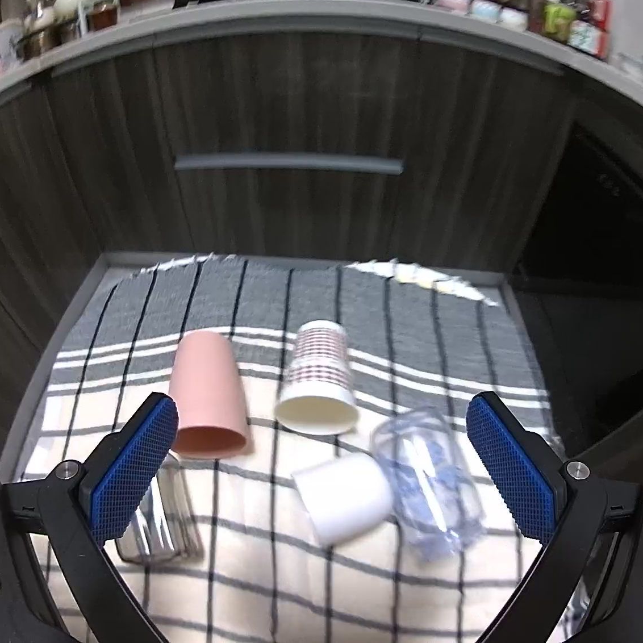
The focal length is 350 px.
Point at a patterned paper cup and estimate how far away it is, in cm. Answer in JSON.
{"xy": [319, 379], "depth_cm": 28.4}
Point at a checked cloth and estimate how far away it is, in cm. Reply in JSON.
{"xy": [259, 587], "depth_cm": 21.3}
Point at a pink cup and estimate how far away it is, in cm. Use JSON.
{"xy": [208, 396], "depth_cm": 27.2}
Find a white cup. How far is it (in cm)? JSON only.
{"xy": [343, 499], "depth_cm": 21.9}
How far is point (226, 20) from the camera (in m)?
0.554
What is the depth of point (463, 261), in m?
1.014
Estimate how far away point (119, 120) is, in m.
0.725
